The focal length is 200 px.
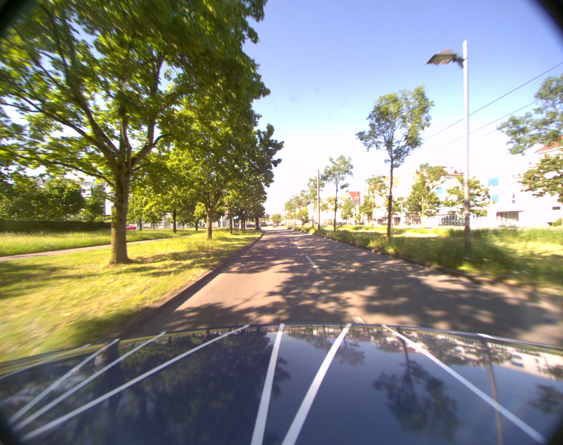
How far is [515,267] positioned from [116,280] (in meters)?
10.6

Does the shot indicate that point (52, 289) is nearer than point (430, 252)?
Yes

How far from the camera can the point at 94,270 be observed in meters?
7.12

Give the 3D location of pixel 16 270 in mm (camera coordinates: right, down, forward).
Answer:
(-9490, 1613, 7040)

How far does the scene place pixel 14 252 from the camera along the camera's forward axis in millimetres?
10348

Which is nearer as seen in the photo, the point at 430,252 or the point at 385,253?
the point at 430,252

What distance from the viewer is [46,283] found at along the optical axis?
18.9 ft

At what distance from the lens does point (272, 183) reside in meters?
15.6

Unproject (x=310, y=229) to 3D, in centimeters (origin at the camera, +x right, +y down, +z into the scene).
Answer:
(417, 74, 2919)

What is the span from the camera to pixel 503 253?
15.8 ft

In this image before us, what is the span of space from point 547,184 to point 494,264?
30335 mm

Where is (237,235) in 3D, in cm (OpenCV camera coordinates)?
(-609, 142, 2672)

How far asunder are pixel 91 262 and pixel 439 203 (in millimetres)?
52362

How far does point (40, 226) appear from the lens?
87.4 ft

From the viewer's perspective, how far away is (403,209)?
59.9m

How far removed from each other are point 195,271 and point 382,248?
8.05 metres

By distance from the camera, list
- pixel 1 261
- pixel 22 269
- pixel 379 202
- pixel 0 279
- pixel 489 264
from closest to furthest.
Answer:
pixel 489 264, pixel 0 279, pixel 22 269, pixel 1 261, pixel 379 202

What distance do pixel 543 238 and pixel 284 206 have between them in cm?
5213

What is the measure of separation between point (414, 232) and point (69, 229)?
4866 cm

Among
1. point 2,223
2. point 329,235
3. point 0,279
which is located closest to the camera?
point 0,279

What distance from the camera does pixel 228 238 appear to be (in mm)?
20416

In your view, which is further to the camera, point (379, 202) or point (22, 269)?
point (379, 202)

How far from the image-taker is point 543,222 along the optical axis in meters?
33.7
